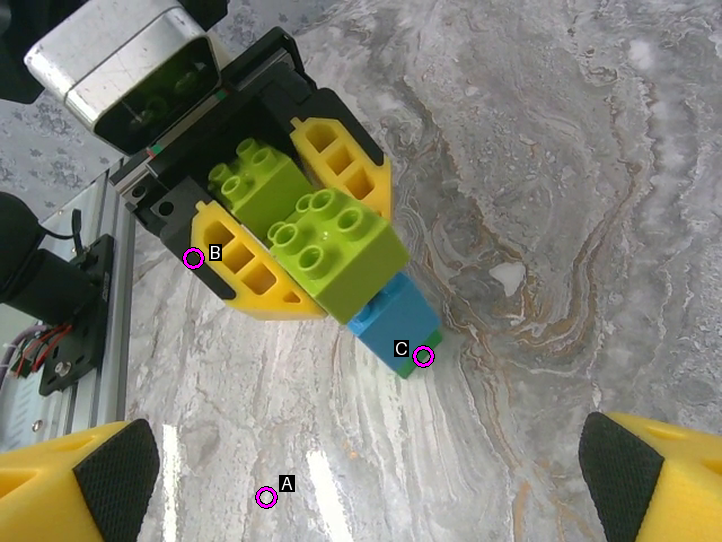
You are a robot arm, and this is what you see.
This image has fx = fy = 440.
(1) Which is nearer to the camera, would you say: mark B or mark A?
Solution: Mark B
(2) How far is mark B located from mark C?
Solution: 0.128 m
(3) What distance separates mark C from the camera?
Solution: 0.235 m
